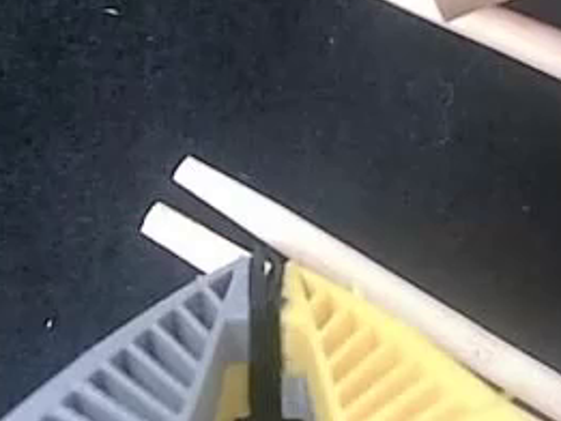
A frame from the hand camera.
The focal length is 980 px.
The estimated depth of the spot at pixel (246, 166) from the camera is 135 millimetres.
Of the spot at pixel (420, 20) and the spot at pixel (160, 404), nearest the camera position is the spot at pixel (160, 404).
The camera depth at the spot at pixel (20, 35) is 137 millimetres.
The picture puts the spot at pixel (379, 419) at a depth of 99 millimetres.
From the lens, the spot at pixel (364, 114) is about 134 millimetres away.
